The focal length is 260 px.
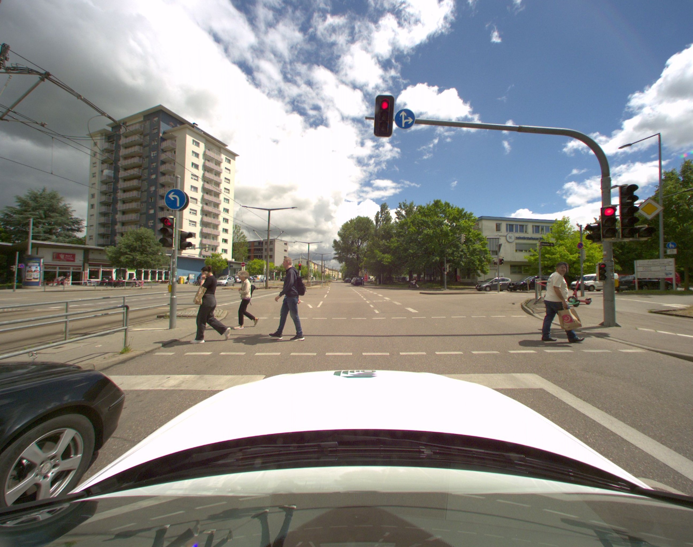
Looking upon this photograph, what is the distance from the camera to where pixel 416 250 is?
3374 centimetres

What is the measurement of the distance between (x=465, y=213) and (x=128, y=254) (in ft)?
160

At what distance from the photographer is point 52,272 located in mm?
39299

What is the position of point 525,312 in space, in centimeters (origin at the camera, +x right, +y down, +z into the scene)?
(668, 152, 994)

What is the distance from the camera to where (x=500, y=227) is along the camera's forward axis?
135ft

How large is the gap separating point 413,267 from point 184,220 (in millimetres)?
54057

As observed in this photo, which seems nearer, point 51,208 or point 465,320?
point 465,320

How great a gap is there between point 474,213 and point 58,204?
80424 mm

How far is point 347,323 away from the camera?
26.3 ft

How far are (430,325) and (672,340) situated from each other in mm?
4892

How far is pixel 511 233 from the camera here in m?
40.0

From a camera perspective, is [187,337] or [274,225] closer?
[187,337]

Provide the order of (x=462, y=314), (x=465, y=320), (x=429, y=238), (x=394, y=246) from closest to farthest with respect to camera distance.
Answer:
(x=465, y=320)
(x=462, y=314)
(x=429, y=238)
(x=394, y=246)

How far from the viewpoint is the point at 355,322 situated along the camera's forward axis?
8191 millimetres

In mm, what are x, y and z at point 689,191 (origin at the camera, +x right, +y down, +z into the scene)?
(21162, -4974, 16237)

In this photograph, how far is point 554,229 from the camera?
4151 cm

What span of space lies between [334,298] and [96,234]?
82.7 m

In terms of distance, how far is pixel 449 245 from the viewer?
3275cm

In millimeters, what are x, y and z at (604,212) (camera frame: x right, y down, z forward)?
(6553, -1528, 6714)

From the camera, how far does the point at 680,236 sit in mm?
17303

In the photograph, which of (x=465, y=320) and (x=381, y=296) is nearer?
(x=465, y=320)

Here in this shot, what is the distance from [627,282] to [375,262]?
99.2ft

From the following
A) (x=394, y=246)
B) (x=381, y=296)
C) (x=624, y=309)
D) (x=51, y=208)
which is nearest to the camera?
(x=624, y=309)
